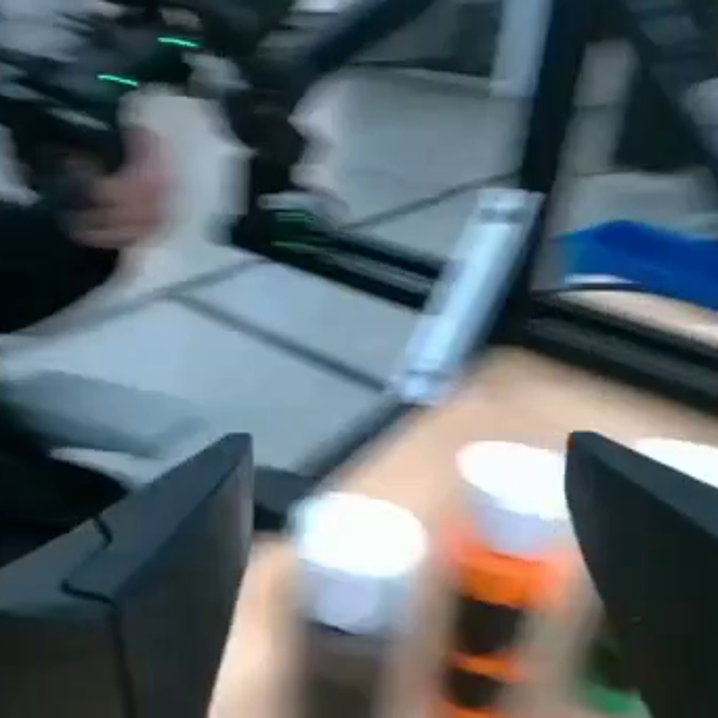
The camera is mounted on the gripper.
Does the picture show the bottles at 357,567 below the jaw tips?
yes
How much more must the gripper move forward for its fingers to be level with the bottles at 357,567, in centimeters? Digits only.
3.8
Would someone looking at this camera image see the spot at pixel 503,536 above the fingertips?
no
